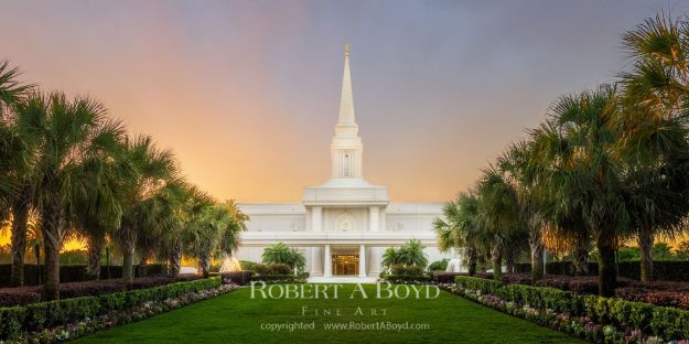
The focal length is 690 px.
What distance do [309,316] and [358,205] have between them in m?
55.9

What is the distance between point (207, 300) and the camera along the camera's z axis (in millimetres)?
28531

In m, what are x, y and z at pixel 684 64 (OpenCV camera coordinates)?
(5.59, -1.77, 11.31)

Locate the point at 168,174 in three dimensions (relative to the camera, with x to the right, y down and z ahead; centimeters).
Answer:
(-603, 9, 2350)

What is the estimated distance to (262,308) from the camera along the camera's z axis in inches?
910

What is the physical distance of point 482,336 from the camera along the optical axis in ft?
49.7

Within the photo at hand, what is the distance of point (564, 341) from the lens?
14.2 metres

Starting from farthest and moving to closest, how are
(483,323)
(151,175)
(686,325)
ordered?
1. (151,175)
2. (483,323)
3. (686,325)

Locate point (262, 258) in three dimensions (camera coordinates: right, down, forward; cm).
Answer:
(-701, 744, 5903)

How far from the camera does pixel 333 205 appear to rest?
75.9 meters

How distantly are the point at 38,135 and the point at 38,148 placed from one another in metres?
0.34

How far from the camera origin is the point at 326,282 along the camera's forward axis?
5047cm

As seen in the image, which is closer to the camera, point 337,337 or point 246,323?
point 337,337

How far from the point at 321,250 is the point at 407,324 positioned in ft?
176

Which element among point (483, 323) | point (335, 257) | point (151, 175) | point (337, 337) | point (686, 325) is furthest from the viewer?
point (335, 257)

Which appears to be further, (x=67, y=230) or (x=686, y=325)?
(x=67, y=230)

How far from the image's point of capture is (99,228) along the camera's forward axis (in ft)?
67.3

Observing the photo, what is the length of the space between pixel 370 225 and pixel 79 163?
197 feet

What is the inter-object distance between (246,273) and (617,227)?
109ft

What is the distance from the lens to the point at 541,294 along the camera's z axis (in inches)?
729

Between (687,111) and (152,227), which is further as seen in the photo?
(152,227)

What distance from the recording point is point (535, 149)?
16.9 metres

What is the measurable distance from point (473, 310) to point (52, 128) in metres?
13.9
